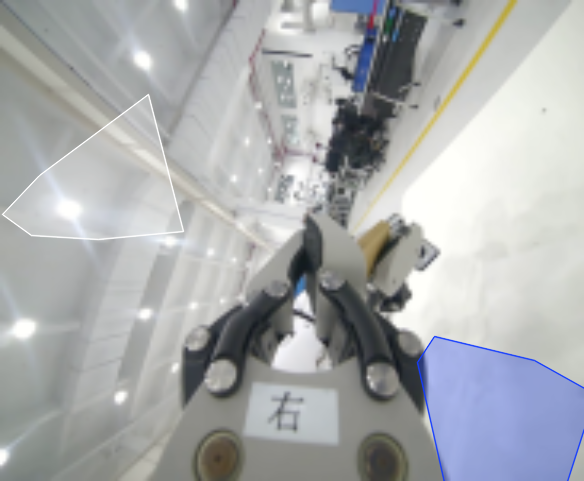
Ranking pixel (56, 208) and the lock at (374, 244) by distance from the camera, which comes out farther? pixel (56, 208)
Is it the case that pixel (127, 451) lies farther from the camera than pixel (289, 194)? no
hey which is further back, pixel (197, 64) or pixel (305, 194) pixel (305, 194)
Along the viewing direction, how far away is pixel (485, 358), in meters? 0.24 metres
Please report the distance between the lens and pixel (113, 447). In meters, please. 3.28 metres
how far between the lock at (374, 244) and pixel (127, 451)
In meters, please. 6.29 metres
